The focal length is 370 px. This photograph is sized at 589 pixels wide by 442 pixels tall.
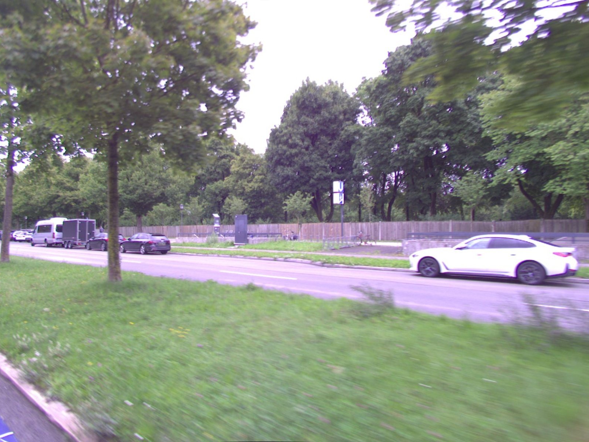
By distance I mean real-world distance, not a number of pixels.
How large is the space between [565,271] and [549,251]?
2.07ft

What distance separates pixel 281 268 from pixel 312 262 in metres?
3.70

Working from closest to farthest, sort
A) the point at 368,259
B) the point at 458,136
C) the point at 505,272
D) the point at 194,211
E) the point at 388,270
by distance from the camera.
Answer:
the point at 505,272
the point at 388,270
the point at 368,259
the point at 458,136
the point at 194,211

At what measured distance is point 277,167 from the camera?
42905mm

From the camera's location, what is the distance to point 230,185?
49.6 m

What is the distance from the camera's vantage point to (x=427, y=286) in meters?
9.74

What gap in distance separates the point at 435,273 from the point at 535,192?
3234 centimetres

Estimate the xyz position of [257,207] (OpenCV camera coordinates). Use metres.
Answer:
(-5.07, -1.72, 49.72)

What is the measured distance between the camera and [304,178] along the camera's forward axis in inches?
1662

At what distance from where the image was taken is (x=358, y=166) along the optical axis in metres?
37.9

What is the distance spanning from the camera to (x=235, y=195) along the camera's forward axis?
51.0 metres

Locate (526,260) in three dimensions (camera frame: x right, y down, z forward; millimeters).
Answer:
(6945, 1136, 11586)

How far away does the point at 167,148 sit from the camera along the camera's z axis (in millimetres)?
7566

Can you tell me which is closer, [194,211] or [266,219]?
[194,211]

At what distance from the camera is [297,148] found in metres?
40.9

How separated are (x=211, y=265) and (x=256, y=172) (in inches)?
1336

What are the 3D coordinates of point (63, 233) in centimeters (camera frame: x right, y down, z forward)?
(-2111, 114, 3202)

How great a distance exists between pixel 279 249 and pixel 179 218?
4103cm

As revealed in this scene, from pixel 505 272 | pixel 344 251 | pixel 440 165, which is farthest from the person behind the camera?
pixel 440 165

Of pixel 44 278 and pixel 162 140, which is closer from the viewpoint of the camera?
pixel 162 140

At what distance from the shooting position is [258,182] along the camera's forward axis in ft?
153

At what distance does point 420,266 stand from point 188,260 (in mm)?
10567

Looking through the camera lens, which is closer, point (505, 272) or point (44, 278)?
point (44, 278)
